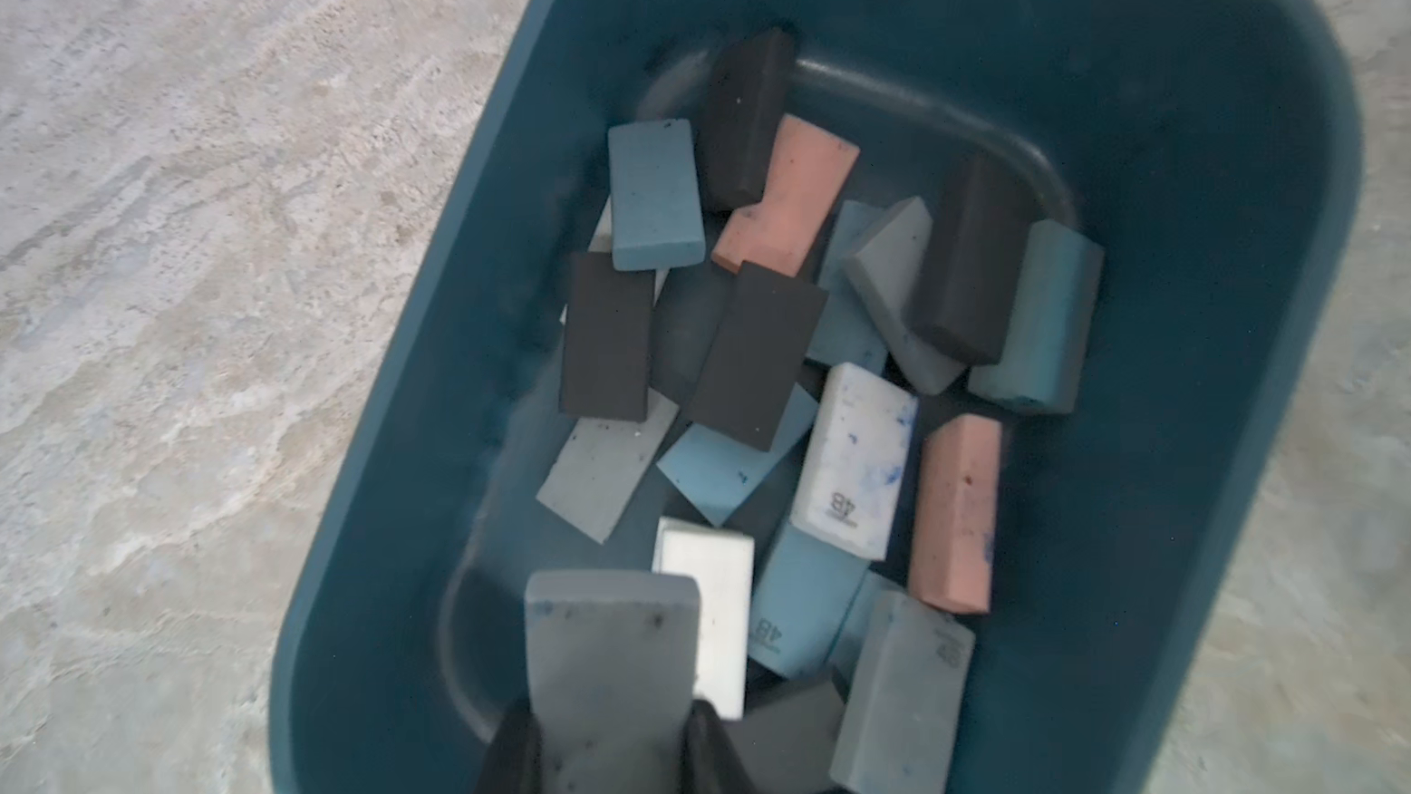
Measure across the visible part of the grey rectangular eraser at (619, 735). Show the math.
Actual size ≈ 2.0 cm
Edge pixels: (541, 735), (681, 735)
Size in the image = 681 - 541 = 140 px
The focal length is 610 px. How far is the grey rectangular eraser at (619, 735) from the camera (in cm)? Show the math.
Distance = focal length * actual size / size in the image = 610 * 2.0 / 140 = 8.7 cm
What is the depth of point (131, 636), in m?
0.210
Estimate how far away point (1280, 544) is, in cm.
16.9
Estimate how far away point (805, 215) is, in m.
0.177
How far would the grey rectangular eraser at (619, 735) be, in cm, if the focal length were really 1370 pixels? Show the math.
Distance = focal length * actual size / size in the image = 1370 * 2.0 / 140 = 19.6 cm
